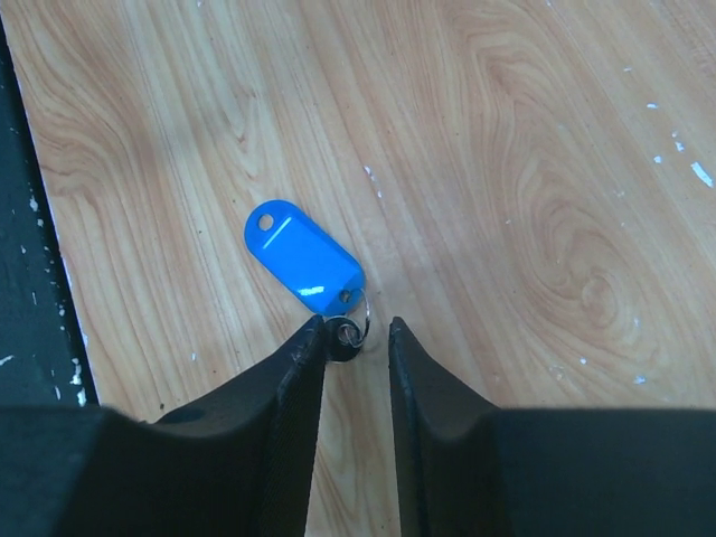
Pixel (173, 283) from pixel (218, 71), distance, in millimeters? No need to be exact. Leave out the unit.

82

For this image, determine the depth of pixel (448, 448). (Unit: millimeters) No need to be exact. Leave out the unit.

41

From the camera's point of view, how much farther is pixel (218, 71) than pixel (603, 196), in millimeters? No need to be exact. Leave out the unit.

36

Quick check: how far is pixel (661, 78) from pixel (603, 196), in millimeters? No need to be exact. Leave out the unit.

44

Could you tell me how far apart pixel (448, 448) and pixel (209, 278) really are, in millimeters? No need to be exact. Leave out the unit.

141

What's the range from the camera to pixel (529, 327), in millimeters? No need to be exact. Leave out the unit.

145

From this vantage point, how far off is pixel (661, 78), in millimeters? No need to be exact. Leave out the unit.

150

